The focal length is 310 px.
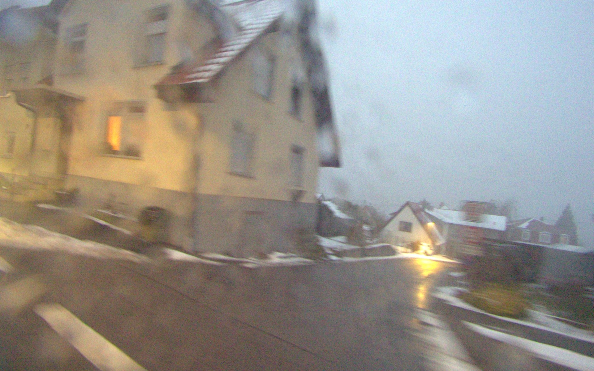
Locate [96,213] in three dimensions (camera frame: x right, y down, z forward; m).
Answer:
(-5.65, 0.52, 8.54)

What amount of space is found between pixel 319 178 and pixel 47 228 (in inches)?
453

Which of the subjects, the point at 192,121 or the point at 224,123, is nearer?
the point at 192,121

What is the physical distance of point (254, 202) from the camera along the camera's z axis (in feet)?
35.9

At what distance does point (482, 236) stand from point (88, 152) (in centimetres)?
1330

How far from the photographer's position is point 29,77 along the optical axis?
40.1 feet

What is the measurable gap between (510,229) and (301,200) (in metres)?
8.08

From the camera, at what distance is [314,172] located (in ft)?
50.6

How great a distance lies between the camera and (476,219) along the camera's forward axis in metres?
10.1

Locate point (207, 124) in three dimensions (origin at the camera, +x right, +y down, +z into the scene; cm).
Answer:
(-261, -191, 874)

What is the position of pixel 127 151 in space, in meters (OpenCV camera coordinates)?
(-5.20, -1.23, 9.29)

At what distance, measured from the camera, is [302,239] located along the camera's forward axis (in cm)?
1396

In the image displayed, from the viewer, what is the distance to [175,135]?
8422 millimetres

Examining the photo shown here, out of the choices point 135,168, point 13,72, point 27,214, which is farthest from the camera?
point 13,72

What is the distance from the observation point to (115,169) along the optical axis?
952 cm

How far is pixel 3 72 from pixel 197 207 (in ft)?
39.9

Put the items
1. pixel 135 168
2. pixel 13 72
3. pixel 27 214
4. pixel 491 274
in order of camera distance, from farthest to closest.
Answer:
pixel 13 72
pixel 491 274
pixel 135 168
pixel 27 214

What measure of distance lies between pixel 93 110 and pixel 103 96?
623mm

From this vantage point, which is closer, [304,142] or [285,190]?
[285,190]

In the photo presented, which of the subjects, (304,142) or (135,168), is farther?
(304,142)

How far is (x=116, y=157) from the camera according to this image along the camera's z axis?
947 cm

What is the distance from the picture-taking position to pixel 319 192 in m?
15.5

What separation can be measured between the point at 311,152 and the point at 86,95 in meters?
9.10
